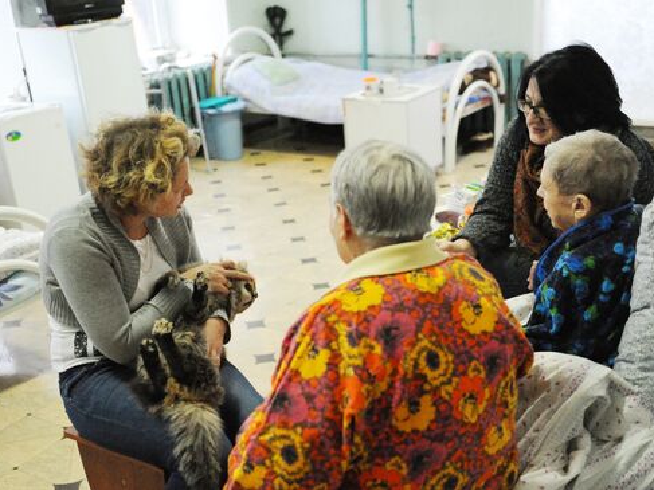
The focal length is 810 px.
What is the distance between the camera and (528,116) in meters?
2.37

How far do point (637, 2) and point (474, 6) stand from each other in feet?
4.02

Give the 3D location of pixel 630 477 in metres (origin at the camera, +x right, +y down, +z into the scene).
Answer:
(0.57, 0.44, 1.53)

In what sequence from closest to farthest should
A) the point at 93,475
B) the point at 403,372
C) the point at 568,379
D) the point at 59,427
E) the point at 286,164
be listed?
the point at 403,372, the point at 568,379, the point at 93,475, the point at 59,427, the point at 286,164

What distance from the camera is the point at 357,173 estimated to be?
53.5 inches

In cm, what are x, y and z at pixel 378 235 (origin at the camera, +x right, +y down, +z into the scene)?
(9, -2, 136)

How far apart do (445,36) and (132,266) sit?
503cm

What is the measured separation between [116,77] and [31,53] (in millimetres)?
516

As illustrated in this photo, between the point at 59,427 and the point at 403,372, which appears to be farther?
the point at 59,427

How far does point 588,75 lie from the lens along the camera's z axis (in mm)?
2263

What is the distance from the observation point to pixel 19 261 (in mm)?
2999

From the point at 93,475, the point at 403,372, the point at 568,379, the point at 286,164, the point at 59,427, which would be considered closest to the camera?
the point at 403,372

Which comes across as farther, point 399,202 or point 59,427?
point 59,427

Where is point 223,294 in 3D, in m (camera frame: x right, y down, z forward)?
(-0.27, 0.13, 2.15)

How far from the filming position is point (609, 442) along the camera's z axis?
62.9 inches

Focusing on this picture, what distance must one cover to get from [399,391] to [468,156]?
191 inches

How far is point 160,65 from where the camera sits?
6463 millimetres

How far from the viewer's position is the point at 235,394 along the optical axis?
6.70 feet

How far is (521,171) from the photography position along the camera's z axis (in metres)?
2.48

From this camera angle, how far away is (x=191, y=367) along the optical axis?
73.1 inches

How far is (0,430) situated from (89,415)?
3.86ft

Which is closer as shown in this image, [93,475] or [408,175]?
[408,175]

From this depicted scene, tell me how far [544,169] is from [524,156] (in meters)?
0.62
